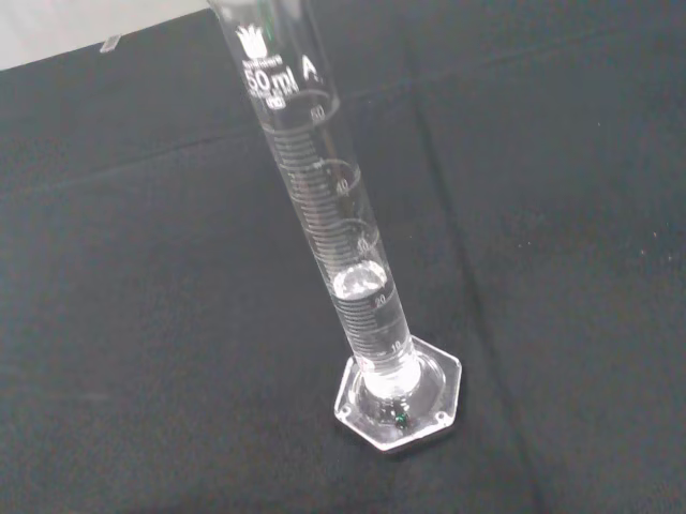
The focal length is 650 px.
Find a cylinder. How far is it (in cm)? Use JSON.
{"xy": [272, 40], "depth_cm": 18.4}
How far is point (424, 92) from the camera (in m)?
0.513
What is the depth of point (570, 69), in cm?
48.2
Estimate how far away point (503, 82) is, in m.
0.493
